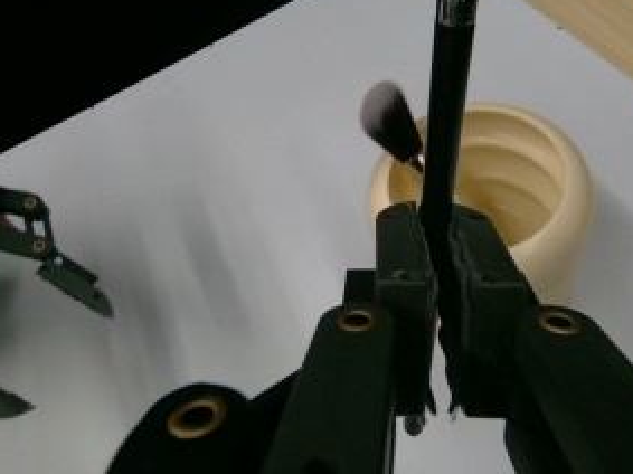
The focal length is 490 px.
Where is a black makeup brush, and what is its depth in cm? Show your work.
Location: (388, 121)
Opposite edges: (372, 89), (409, 163)
Size in the image = √((409 − 372)² + (163 − 89)²) = 83 px
True size ≈ 3.7 cm
Depth = focal length × true size ÷ size in the image = 490 × 3.7 ÷ 83 = 21.8 cm
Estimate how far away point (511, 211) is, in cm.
29.5
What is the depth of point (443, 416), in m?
0.260
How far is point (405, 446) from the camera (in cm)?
25.6
